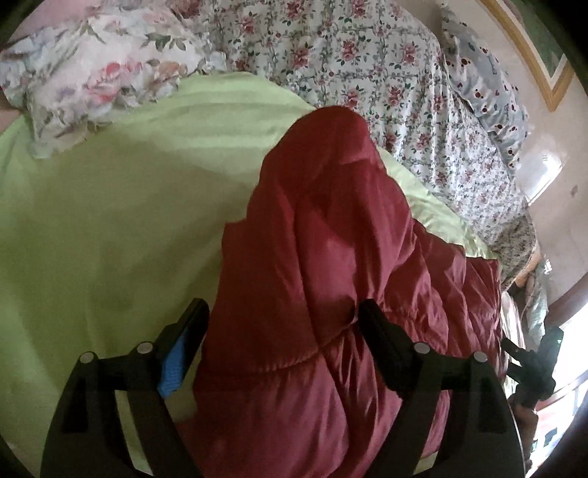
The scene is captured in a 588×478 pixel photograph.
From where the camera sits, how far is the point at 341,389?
0.304 feet

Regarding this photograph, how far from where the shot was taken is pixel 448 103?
1.212 ft

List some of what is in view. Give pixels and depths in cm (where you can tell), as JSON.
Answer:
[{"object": "jacket", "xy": [331, 294], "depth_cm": 10.0}, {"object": "flowered pillow", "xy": [92, 74]}, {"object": "flowered cover", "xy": [368, 55], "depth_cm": 33.5}]

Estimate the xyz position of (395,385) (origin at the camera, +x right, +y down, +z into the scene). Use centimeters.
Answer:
(4.1, 5.3, 6.3)

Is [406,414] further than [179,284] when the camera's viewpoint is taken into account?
No

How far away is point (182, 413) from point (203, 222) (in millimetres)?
179

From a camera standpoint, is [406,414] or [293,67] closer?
[406,414]

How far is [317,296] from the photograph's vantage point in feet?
0.321

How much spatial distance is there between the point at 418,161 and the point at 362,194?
0.544 m

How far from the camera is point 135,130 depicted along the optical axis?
233 millimetres

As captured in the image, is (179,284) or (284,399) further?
(179,284)

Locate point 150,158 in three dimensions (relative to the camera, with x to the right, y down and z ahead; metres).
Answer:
(-0.161, -0.099, 0.228)

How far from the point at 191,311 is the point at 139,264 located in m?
0.110

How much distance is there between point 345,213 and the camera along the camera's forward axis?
116 mm

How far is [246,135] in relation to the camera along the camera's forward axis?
32.3cm

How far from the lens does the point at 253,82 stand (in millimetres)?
378

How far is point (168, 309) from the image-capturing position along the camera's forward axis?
161 millimetres

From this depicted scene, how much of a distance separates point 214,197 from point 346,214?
172 millimetres
